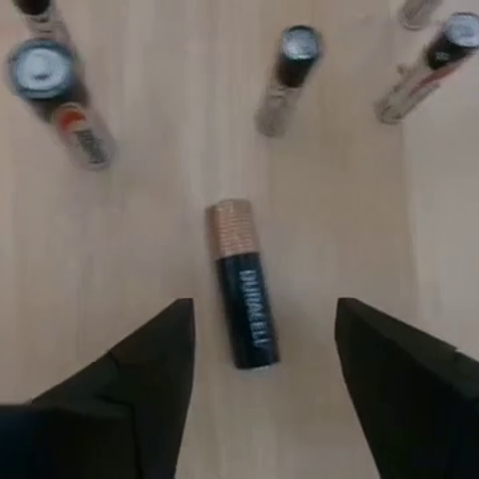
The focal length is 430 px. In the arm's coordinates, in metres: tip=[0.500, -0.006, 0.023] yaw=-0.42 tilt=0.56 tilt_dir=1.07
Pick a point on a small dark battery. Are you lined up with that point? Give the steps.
Small dark battery: at (240, 273)
Where the gripper would land: (265, 315)
Gap right in the image ~ -0.007 m
Gap up in the image ~ 0.011 m
Image right, in the arm's axes = (cos(yaw), sin(yaw)) = (cos(-0.42), sin(-0.42)) = (0.913, -0.408)
Image up, in the arm's axes = (-sin(yaw), cos(yaw)) = (0.408, 0.913)
Move = gap right * image right + gap up * image up = -0.007 * (0.913, -0.408) + 0.011 * (0.408, 0.913) = (-0.002, 0.013) m
Goal = tip + move = (0.500, -0.006) + (-0.002, 0.013) = (0.498, 0.007) m
Length of the move = sqrt((-0.002)**2 + 0.013**2) = 0.013 m
Lined up (within 0.02 m)? 0.013 < 0.02, so yes
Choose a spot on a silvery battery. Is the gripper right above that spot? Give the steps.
Silvery battery: at (411, 20)
Where the gripper would land: (265, 315)
Gap right in the image ~ 0.048 m
Gap up in the image ~ 0.091 m
Image right, in the arm's axes = (cos(yaw), sin(yaw)) = (cos(-0.42), sin(-0.42)) = (0.913, -0.408)
Image up, in the arm's axes = (-sin(yaw), cos(yaw)) = (0.408, 0.913)
Move = gap right * image right + gap up * image up = 0.048 * (0.913, -0.408) + 0.091 * (0.408, 0.913) = (0.081, 0.063) m
Goal = tip + move = (0.500, -0.006) + (0.081, 0.063) = (0.581, 0.057) m
Length of the move = sqrt(0.081**2 + 0.063**2) = 0.103 m
Lined up (within 0.02 m)? 0.103 >= 0.02, so no
